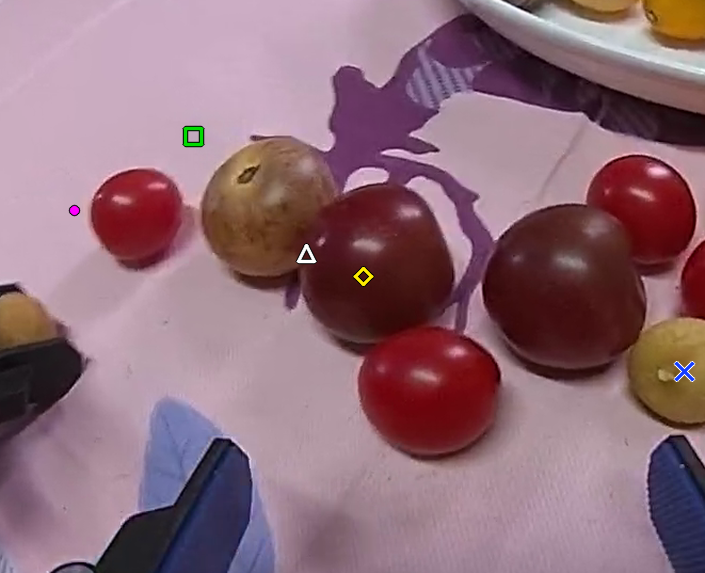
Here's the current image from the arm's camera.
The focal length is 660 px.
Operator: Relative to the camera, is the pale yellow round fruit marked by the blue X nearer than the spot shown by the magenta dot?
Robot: Yes.
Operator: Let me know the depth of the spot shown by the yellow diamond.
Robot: 154 mm.
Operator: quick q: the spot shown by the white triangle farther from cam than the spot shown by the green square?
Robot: No.
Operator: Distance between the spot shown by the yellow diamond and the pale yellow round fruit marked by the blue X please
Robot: 77 mm.
